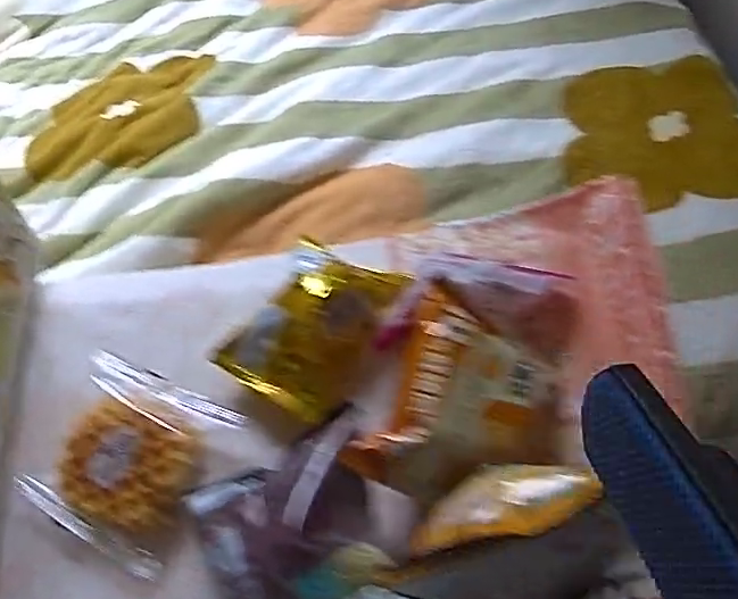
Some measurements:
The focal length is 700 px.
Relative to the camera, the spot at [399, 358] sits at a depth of 42.7 cm.
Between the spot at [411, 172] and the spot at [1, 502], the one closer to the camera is the spot at [1, 502].
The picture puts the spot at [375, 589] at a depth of 27.8 cm.
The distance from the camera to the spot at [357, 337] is 42.0 cm.
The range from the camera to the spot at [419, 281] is 41.4 cm.
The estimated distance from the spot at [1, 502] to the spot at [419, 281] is 29.3 cm.
